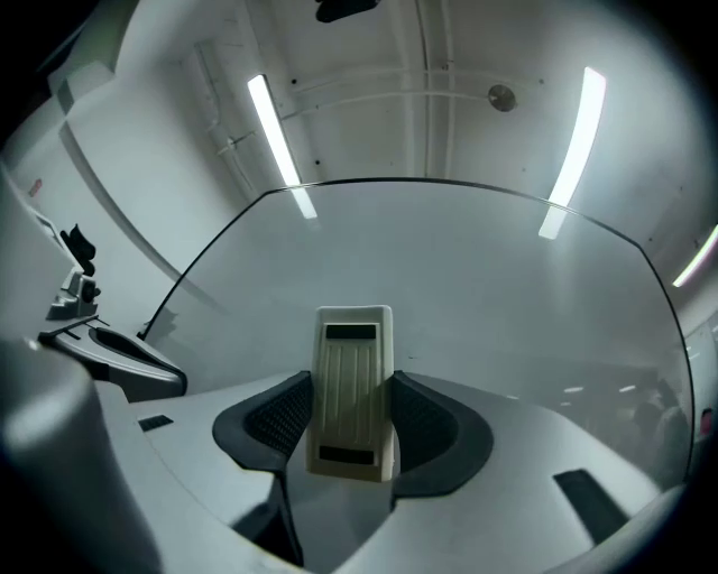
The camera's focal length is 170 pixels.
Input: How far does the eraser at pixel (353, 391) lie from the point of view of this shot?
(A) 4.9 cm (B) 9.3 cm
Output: (B) 9.3 cm
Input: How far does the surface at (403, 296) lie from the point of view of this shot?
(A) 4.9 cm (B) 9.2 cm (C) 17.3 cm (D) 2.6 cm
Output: (C) 17.3 cm
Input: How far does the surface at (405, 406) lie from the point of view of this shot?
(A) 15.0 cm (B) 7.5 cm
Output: (B) 7.5 cm
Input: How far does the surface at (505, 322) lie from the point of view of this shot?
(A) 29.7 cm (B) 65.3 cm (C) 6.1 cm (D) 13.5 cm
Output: (D) 13.5 cm
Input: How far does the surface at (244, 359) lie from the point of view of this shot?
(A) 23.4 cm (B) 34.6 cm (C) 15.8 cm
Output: (C) 15.8 cm
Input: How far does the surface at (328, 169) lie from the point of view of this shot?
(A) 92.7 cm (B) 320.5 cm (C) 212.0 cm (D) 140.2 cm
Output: (C) 212.0 cm
